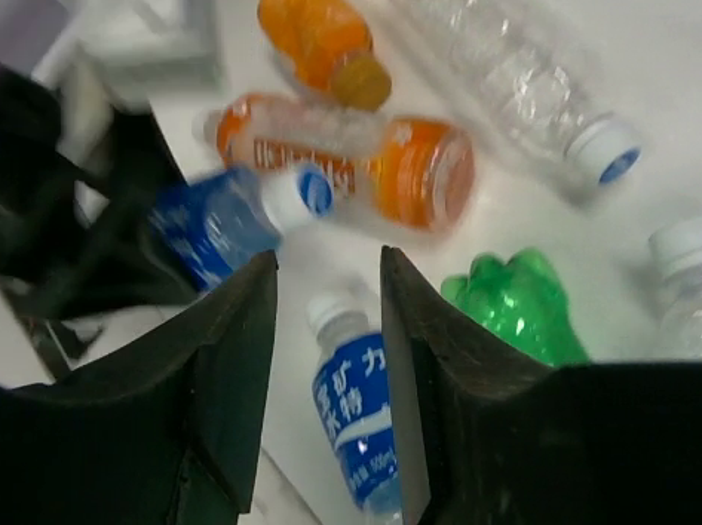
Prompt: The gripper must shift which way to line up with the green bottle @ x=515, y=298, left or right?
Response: right

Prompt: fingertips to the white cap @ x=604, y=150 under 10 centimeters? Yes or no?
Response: no

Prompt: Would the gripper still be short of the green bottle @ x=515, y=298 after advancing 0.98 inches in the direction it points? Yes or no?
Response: yes

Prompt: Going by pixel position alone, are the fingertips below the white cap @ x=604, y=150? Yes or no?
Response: yes

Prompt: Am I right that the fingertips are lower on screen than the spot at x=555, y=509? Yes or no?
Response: no

